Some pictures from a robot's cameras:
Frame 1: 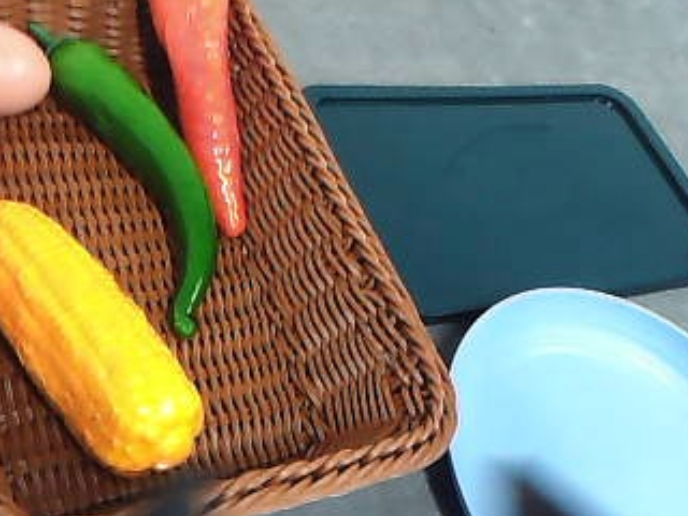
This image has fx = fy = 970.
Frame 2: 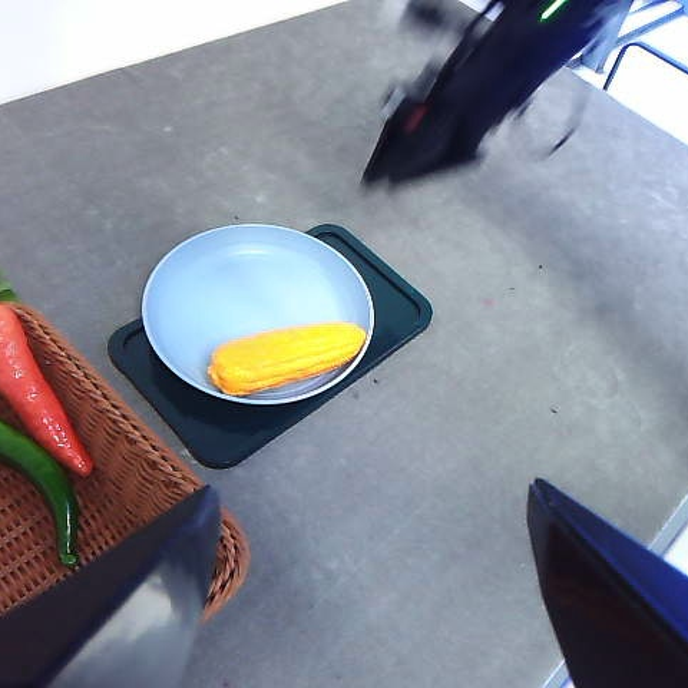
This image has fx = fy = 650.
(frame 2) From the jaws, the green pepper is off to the left as seen in the photo.
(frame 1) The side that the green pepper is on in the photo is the left.
